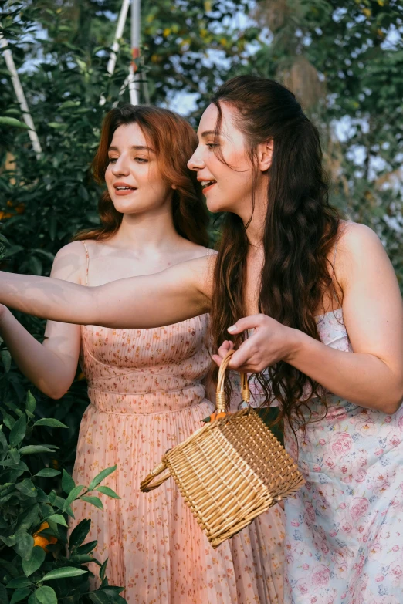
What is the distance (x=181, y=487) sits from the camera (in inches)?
61.0

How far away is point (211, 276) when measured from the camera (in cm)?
208

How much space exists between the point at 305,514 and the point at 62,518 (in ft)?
2.30

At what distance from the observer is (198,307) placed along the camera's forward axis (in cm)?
211

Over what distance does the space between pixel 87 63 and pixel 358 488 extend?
10.6 ft

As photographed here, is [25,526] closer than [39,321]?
Yes

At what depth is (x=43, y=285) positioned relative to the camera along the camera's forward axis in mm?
1846

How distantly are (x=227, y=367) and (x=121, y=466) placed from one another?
2.90ft

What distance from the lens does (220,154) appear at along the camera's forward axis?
1.94m

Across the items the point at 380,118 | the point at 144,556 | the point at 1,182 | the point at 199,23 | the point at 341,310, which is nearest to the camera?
the point at 341,310

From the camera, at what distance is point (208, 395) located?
8.57 ft

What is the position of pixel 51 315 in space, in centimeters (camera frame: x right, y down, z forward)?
(-35, 3, 185)

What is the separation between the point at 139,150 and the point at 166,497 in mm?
1084

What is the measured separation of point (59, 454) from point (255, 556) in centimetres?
69

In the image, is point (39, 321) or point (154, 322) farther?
point (39, 321)

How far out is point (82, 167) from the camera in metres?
2.96

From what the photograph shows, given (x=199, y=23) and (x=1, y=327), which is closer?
(x=1, y=327)

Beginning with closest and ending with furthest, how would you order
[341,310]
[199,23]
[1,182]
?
[341,310] < [1,182] < [199,23]

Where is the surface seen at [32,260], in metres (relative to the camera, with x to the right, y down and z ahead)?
(-0.57, -0.14, 2.68)

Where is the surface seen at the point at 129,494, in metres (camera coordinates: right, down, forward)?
(-0.21, 0.55, 2.28)

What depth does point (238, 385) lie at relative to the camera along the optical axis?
2.35m

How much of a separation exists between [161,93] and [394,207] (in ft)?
7.75

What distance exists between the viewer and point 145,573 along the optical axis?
221cm
